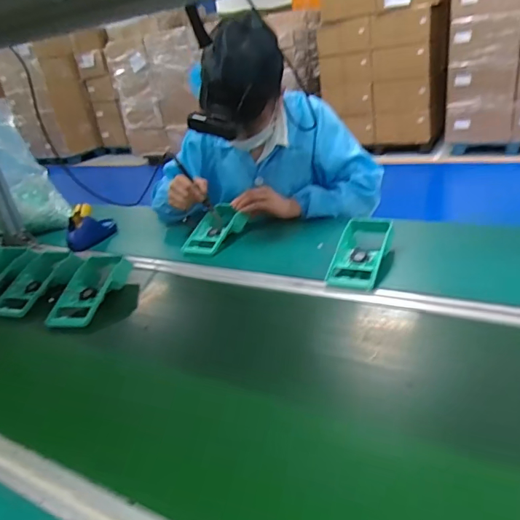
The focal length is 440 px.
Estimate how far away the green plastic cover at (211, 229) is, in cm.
96.1
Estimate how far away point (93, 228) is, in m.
1.04
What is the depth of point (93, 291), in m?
0.78
